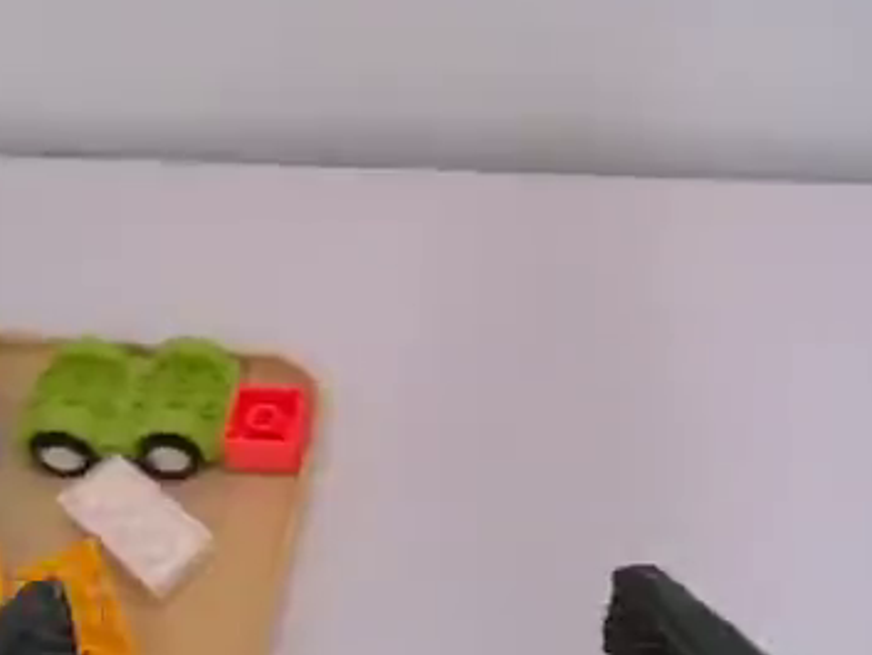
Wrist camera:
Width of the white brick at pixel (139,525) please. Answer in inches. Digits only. 1.3
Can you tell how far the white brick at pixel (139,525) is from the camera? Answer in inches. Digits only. 15.3
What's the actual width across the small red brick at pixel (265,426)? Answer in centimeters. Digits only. 3.7
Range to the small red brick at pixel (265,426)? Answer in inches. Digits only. 16.5
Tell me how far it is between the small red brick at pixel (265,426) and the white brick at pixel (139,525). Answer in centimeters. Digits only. 6.8
